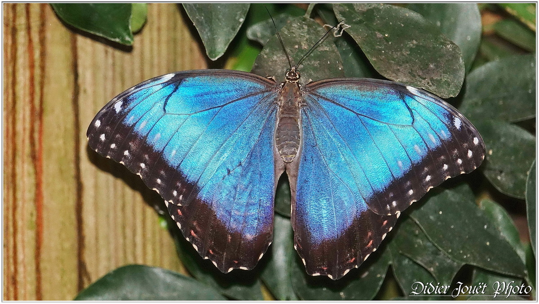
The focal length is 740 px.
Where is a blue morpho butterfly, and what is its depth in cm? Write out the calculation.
Location: (294, 136)
Endpoints: (90, 144), (475, 166)
Size in the image = √((475 − 90)² + (166 − 144)²) = 386 px
True size ≈ 11.9 cm
Depth = focal length × true size ÷ size in the image = 740 × 11.9 ÷ 386 = 22.8 cm
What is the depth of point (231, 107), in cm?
23.2
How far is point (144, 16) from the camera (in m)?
0.241
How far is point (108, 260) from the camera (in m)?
0.242
